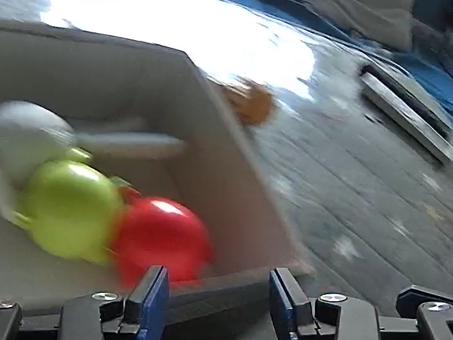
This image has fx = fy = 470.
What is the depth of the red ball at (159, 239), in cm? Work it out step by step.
Physical size ~ 5.2 cm
Edges: (110, 241), (210, 238)
Apparent size = sqrt((210 - 110)**2 + (241 - 238)**2) = 100 px
Depth = focal length * physical size / apparent size = 470 * 5.2 / 100 = 24.4 cm
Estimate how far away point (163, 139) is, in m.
0.29
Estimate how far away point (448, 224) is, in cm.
47.0
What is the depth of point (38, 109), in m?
0.25
